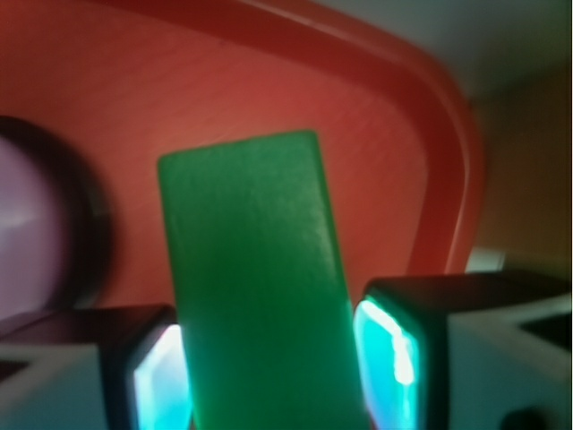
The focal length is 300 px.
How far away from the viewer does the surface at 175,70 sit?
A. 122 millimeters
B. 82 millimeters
A. 122 millimeters

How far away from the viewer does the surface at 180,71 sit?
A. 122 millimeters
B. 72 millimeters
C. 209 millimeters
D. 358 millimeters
A. 122 millimeters

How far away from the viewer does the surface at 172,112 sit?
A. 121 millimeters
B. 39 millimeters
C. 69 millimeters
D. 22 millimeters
A. 121 millimeters

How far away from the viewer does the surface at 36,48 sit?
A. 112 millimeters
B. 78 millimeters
A. 112 millimeters

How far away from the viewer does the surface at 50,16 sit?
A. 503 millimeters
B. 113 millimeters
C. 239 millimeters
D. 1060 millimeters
B. 113 millimeters

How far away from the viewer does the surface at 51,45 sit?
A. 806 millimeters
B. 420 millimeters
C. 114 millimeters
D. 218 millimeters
C. 114 millimeters

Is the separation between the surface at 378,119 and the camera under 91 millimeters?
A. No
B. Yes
A. No

